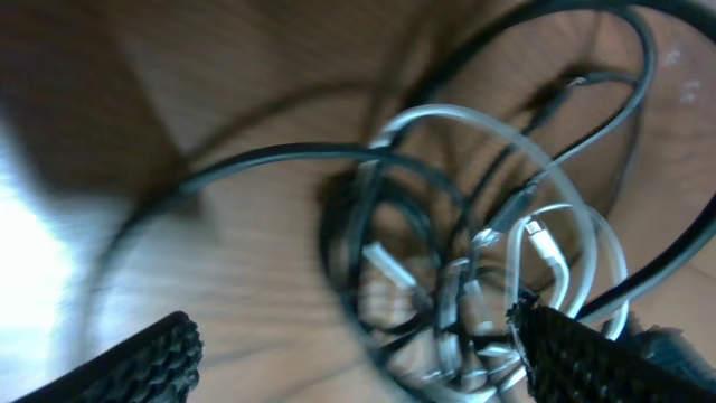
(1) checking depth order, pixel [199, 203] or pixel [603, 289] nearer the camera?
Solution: pixel [199, 203]
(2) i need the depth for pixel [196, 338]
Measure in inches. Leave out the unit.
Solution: 3.8
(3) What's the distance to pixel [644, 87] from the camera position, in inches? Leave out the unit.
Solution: 8.8
